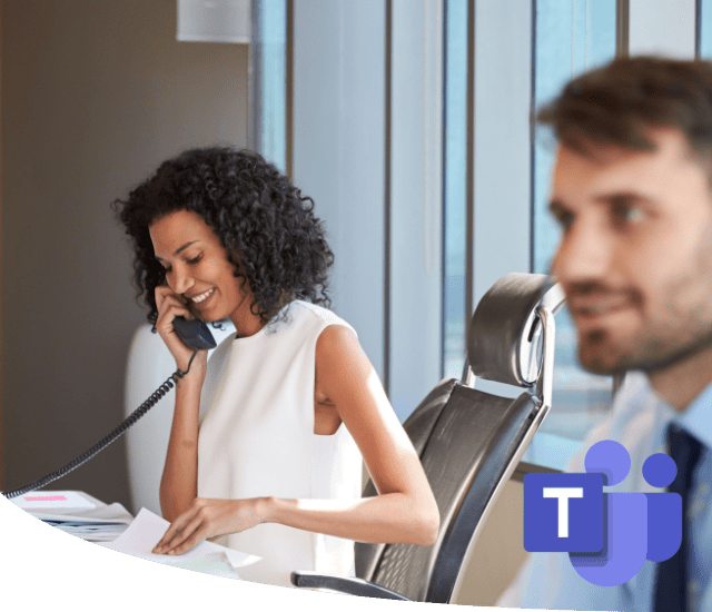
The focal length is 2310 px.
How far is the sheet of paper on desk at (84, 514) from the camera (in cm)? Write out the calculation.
Opposite edges: (26, 511), (130, 513)
Real span ≈ 15.0 cm
Span in the image = √((130 - 26)² + (513 - 511)²) = 104 px
Depth = focal length × real span / span in the image = 2310 × 15.0 / 104 = 333.2 cm
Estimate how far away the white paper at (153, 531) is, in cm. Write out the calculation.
Opposite edges: (98, 544), (259, 559)
Real span ≈ 22.3 cm
Span in the image = √((259 - 98)² + (559 - 544)²) = 162 px
Depth = focal length × real span / span in the image = 2310 × 22.3 / 162 = 318.0 cm
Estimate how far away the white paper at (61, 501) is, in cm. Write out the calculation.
Opposite edges: (9, 500), (98, 500)
Real span ≈ 12.7 cm
Span in the image = 98 - 9 = 89 px
Depth = focal length × real span / span in the image = 2310 × 12.7 / 89 = 329.6 cm
